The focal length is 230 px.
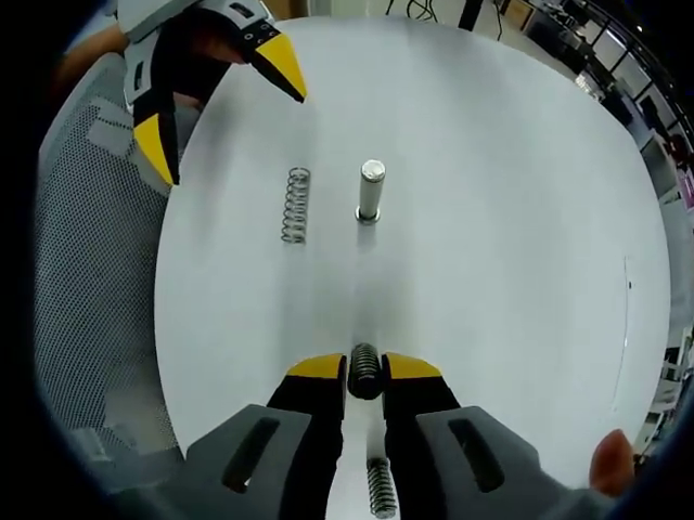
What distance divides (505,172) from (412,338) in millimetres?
164

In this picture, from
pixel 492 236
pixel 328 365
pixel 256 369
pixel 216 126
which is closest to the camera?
pixel 328 365

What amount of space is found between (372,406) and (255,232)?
144mm

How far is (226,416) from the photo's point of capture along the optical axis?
0.403 feet

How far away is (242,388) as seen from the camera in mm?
129

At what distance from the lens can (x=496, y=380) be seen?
13.0 cm

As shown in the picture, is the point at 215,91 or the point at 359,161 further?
the point at 215,91

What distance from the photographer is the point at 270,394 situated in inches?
5.07

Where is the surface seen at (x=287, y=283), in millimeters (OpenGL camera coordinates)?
(-44, -17, -145)

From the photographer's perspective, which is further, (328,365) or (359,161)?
(359,161)

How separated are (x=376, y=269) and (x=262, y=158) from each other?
126 millimetres

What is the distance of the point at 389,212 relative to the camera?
0.507ft

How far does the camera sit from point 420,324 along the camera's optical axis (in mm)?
140

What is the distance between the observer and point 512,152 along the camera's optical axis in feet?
0.560

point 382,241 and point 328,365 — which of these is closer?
point 328,365

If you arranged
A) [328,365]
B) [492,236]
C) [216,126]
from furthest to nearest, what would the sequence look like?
[216,126] > [492,236] > [328,365]

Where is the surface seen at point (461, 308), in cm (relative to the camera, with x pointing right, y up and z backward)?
(7.1, -3.4, -14.2)

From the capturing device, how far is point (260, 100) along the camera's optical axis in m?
0.180

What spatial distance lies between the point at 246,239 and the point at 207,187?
0.222 ft

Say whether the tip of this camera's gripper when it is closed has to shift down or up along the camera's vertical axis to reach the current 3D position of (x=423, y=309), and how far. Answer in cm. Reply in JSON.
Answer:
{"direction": "up", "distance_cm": 2.8}

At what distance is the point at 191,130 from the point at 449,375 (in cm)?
33.9

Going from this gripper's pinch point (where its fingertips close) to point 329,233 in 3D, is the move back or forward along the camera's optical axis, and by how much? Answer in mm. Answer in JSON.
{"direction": "forward", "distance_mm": 26}

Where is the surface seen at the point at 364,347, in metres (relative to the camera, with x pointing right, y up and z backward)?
(0.005, -0.054, -0.131)

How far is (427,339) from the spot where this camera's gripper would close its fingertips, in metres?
0.045

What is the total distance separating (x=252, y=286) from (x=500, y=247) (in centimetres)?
18.2

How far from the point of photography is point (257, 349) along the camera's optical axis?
135 millimetres

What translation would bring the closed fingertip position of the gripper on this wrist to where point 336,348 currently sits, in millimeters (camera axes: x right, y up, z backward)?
(-16, 5, -11)
